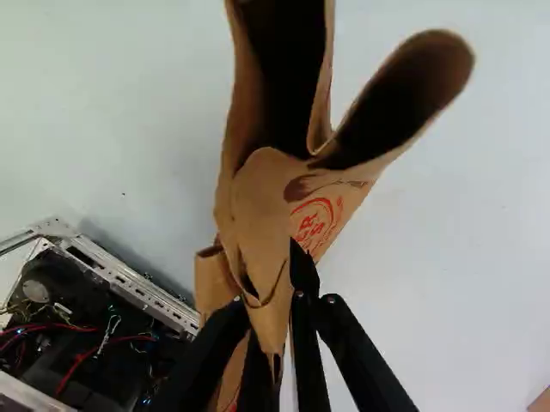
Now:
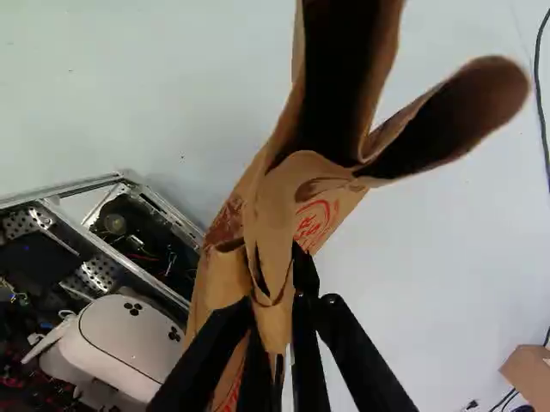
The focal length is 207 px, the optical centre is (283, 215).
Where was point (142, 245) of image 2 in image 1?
[69, 314]
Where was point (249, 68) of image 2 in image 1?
[198, 74]
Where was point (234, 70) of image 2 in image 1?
[178, 79]
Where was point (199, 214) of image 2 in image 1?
[154, 259]
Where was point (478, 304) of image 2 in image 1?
[506, 345]
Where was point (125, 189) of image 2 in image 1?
[48, 244]
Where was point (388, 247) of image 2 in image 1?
[395, 288]
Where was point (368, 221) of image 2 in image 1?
[368, 259]
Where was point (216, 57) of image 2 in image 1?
[153, 63]
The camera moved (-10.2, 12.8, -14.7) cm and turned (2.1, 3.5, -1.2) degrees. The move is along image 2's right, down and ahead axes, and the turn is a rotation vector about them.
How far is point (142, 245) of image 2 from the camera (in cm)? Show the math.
Match in image 1: (69, 314)
Lens distortion: too large to triangulate
Estimated depth ~ 50.8 cm
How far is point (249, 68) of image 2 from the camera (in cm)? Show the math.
Match in image 1: (198, 74)
Lens distortion: small
With the camera's turn undone = (198, 74) rotated by (-2.1, -3.5, 1.2) degrees = (188, 79)
Parallax in x = 188 - 249 = -61 px
Pixels from centre = 188 - 283 = -95 px
Depth = (focal length * move right - pixels from centre * move ahead) / parallax = (207 * (-10.2) - (-95) * (-14.7)) / (-61) = (-2111.4 - 1396.5) / (-61) = -3507.9 / (-61) = 57.5 cm
